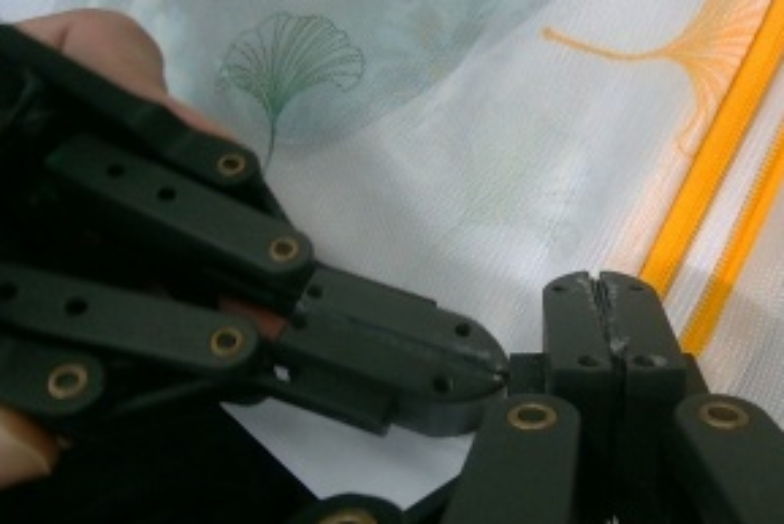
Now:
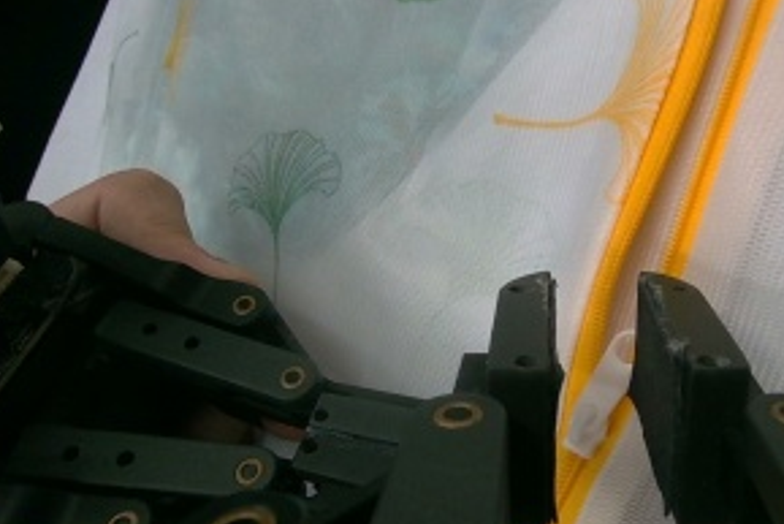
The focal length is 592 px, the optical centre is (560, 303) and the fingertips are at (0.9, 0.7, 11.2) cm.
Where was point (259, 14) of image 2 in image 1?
out of view
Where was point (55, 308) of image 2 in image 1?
[2, 120]
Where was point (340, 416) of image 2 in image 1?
[336, 297]
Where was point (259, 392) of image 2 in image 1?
[241, 258]
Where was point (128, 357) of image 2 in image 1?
[84, 196]
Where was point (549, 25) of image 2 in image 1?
out of view
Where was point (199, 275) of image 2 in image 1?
[180, 123]
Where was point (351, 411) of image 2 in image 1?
[350, 292]
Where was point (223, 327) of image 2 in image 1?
[205, 183]
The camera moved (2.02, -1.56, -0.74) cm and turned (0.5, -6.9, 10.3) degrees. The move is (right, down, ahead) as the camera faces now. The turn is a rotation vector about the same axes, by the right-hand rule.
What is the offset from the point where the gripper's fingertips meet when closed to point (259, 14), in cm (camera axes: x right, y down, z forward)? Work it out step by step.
In image 1: out of view, so can't triangulate
Depth ~ 21.2 cm
Right of the camera = (x - centre x) * depth / focal length = (259 - 560) * 21.2 / 592 = -10.8 cm
Down from the camera = (y - centre y) * depth / focal length = (14 - 303) * 21.2 / 592 = -10.3 cm
Offset = (right, down, depth) - fingertips = (-10.8, -10.3, 21.2) - (0.9, 0.7, 11.2) = (-11.7, -11.0, 10.0) cm
Between the fingers? no
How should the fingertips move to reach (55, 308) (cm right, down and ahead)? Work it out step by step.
In image 1: (2, 120)
Lens distortion: small
Without the rotation = (2, 120) rotated by (-0.5, 6.9, -10.3) degrees = (104, 230)
Disparity in y = 230 - 308 = -78 px
Pixels from centre = 230 - 303 = -73 px
Depth = (focal length * move down - pixels from centre * move ahead) / disparity = (592 * (-1.56) - (-73) * (-0.74)) / (-78) = (-923.52 - 54.02) / (-78) = -977.54 / (-78) = 12.5 cm
Right of the camera = (x - centre x) * depth / focal length = (55 - 560) * 12.5 / 592 = -10.7 cm
Down from the camera = (y - centre y) * depth / focal length = (308 - 303) * 12.5 / 592 = 0.1 cm
Offset = (right, down, depth) - fingertips = (-10.7, 0.1, 12.5) - (0.9, 0.7, 11.2) = (-11.6, -0.6, 1.3) cm
Between the fingers? no
